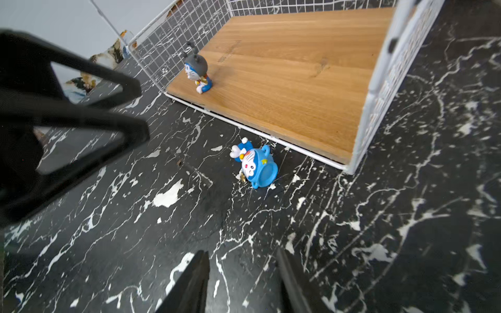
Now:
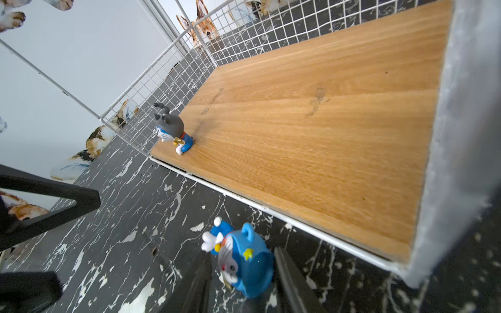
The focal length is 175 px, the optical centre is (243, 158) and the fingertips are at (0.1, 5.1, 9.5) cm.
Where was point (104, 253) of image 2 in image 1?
[129, 165]
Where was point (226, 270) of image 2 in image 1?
[247, 168]
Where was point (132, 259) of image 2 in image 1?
[159, 168]
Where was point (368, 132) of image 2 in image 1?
[350, 94]
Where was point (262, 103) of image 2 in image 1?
[277, 61]
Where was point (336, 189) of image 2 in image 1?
[322, 125]
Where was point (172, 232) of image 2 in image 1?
[195, 151]
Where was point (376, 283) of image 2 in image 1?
[333, 176]
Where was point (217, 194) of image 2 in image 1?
[233, 127]
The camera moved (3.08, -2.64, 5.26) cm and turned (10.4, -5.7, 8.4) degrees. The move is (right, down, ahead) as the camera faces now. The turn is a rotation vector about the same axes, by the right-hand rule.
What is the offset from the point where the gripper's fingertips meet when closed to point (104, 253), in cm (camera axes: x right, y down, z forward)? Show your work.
Same point in image 1: (129, 165)
Lens distortion: small
Corrected for the turn = (129, 165) rotated by (-10.4, 5.7, -8.4) degrees = (154, 211)
Shift in x = 154 − 104 = 50 px
Pixels from centre = 154 − 243 = -89 px
Depth = (focal length × move right − pixels from centre × move ahead) ÷ shift = (175 × 3.08 − (-89) × 5.26) ÷ 50 = (539 − (-468.14)) ÷ 50 = 1007.14 ÷ 50 = 20.1 cm
Right of the camera ≈ -15.9 cm
Down from the camera ≈ 10.1 cm
From the fingertips = (right, down, depth) − fingertips = (-15.9, 10.1, 20.1) − (0.1, 5.1, 9.5) = (-16.0, 5.0, 10.6) cm
Between the fingers? no
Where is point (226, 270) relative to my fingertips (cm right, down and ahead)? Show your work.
Same point in image 1: (247, 168)
Lens distortion: small, but non-square pixels can throw off triangulation
Estimated depth ≈ 8.7 cm
Right of the camera ≈ -0.8 cm
Down from the camera ≈ 5.2 cm
From the fingertips = (right, down, depth) − fingertips = (-0.8, 5.2, 8.7) − (0.1, 5.1, 9.5) = (-0.9, 0.1, -0.8) cm
Between the fingers? yes
